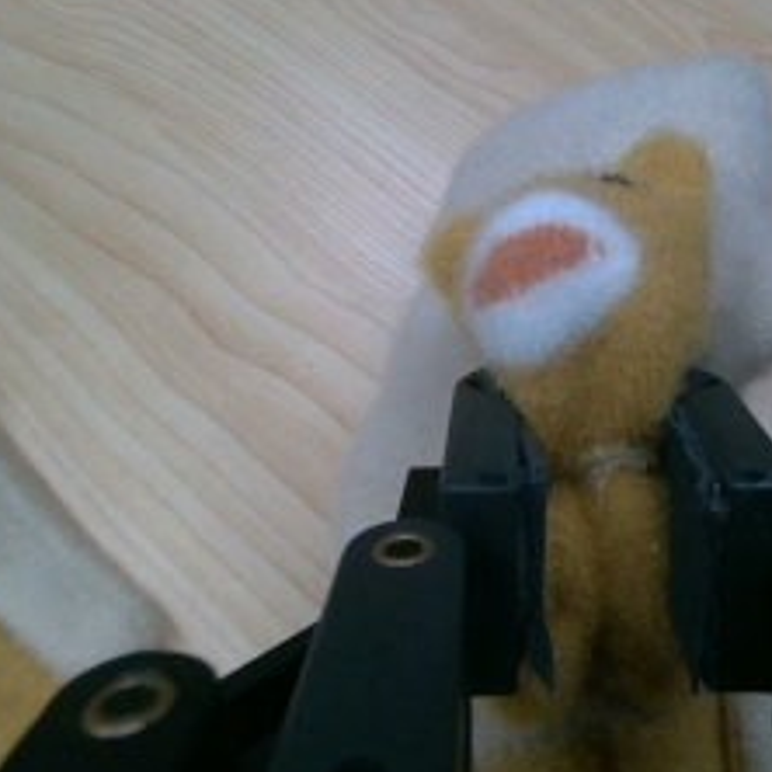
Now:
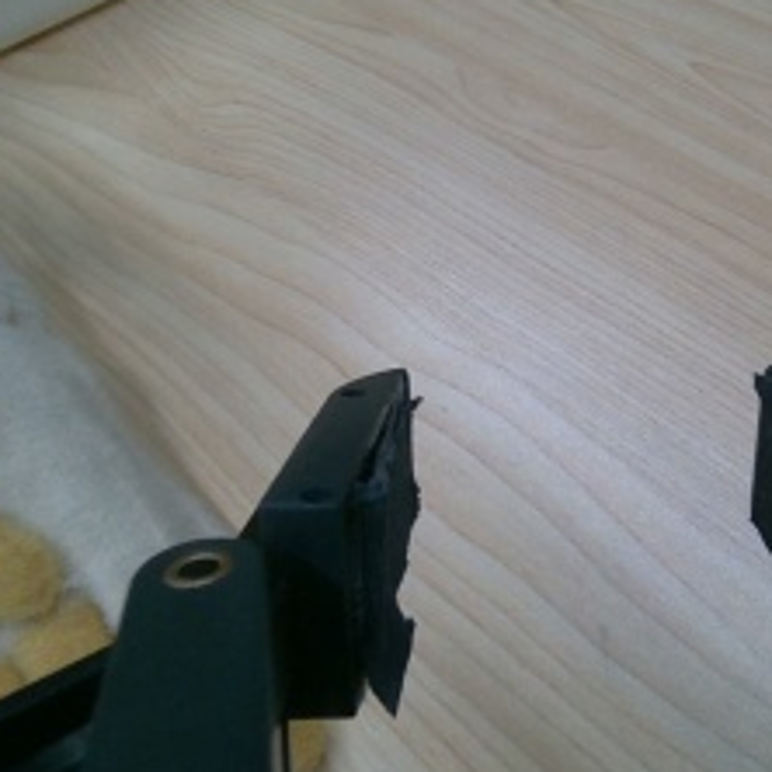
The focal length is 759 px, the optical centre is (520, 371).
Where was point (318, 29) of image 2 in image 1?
out of view
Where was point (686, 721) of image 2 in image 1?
hidden
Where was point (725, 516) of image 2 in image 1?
hidden
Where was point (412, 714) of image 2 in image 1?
hidden
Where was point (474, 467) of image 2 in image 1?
[338, 436]
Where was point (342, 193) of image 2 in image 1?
[209, 99]
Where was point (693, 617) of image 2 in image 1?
hidden
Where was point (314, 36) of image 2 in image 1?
out of view
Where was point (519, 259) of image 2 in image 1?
[408, 194]
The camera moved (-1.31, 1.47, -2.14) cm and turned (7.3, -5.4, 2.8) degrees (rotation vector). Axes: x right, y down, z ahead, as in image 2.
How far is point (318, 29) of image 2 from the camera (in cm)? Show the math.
In image 1: out of view, so can't triangulate
Depth by eye ≈ 33.3 cm
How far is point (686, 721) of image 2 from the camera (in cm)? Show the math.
In image 1: hidden, so can't triangulate
Depth by eye ≈ 16.6 cm
